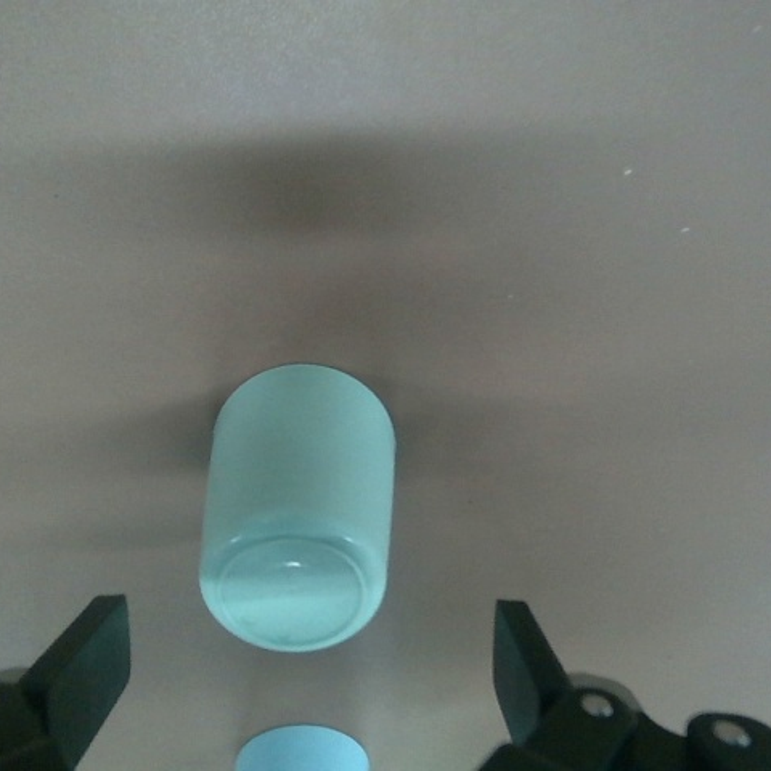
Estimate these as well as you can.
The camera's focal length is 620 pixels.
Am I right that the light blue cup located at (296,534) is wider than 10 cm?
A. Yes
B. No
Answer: B.
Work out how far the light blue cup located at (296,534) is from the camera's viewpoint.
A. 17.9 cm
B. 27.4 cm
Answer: A.
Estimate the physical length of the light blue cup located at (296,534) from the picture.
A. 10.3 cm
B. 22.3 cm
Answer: A.
